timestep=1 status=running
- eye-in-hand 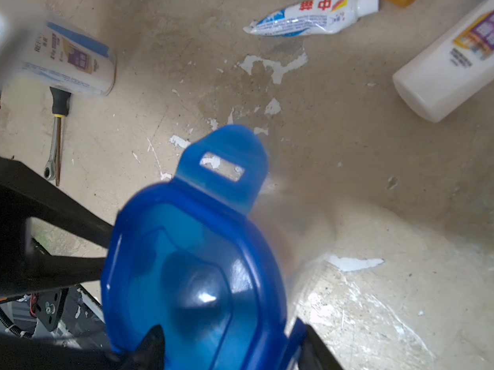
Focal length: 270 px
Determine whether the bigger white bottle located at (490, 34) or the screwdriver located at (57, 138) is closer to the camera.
It looks like the bigger white bottle is nearer.

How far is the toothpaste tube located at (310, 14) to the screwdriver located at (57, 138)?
Roughly 38.2 cm.

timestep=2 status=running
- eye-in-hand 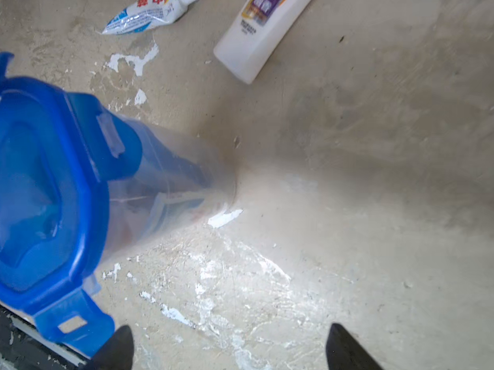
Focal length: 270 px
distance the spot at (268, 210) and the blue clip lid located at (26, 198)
15.8 cm

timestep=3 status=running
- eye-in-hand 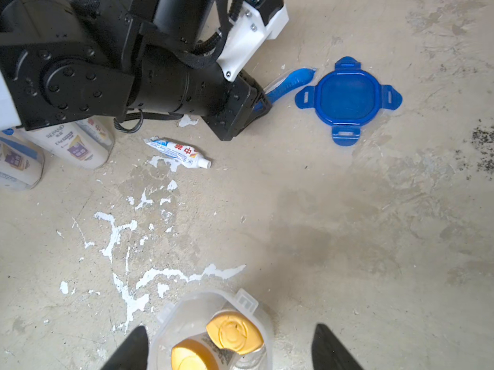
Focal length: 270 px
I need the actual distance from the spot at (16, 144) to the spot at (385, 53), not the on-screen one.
Just about 54.4 cm.

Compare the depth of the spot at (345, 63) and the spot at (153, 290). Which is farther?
The spot at (345, 63).

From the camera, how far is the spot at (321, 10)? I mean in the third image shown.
Estimated at 43.5 cm.

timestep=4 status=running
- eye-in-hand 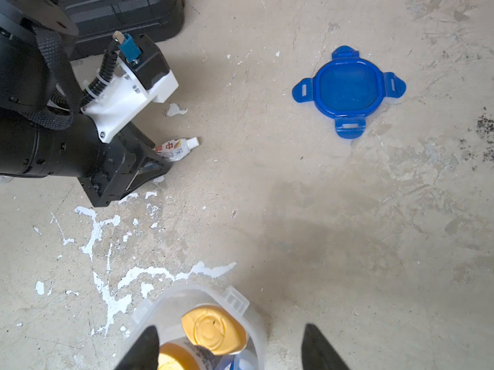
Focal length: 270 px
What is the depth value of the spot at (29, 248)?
I'd say 32.8 cm.

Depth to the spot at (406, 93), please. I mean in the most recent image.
Looks like 34.1 cm.

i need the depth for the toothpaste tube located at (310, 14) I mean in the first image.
It's 21.6 cm away.

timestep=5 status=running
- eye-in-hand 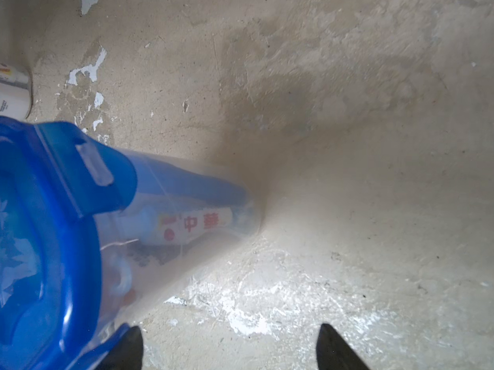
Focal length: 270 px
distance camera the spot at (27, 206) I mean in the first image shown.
That's 10.8 cm.

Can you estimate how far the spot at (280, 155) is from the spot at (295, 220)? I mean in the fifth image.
That's roughly 4.5 cm.

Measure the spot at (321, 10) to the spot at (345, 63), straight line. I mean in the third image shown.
I get 11.1 cm.

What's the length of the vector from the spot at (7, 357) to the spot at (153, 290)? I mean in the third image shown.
Roughly 21.0 cm in a straight line.

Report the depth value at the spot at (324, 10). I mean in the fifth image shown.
About 18.5 cm.

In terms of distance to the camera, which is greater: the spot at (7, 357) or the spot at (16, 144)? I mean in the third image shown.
The spot at (16, 144) is further away.

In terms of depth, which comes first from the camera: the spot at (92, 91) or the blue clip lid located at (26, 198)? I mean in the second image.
The nearer one is the blue clip lid located at (26, 198).

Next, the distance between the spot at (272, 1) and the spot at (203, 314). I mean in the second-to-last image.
43.3 cm

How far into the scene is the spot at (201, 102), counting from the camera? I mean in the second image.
23.3 cm or so.

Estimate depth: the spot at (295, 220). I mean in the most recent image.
I'd say 19.5 cm.

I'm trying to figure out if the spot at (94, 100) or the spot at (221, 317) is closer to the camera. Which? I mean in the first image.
The spot at (221, 317) is closest.

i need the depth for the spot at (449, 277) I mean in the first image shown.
18.4 cm from the camera.

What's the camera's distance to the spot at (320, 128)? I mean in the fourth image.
The spot at (320, 128) sits about 33.8 cm away.

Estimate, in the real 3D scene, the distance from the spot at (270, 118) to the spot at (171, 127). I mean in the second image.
I'd say 9.4 cm.

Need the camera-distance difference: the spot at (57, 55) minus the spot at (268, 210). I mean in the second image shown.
About 7.6 cm further away.

